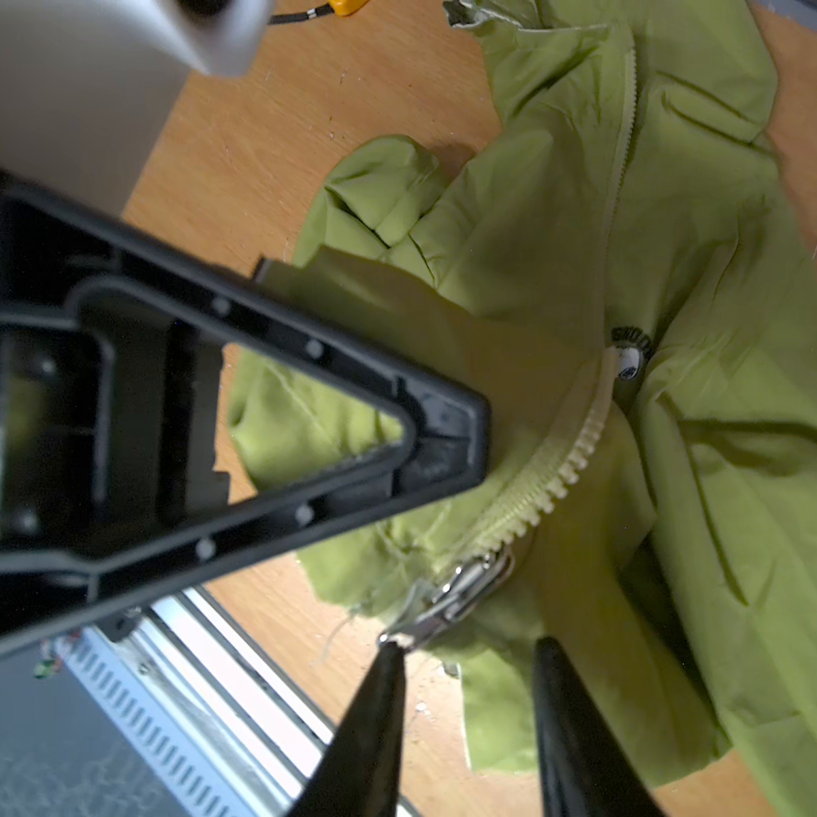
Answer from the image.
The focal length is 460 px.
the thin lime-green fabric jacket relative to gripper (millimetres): 114 to the right, 5 up, 313 forward
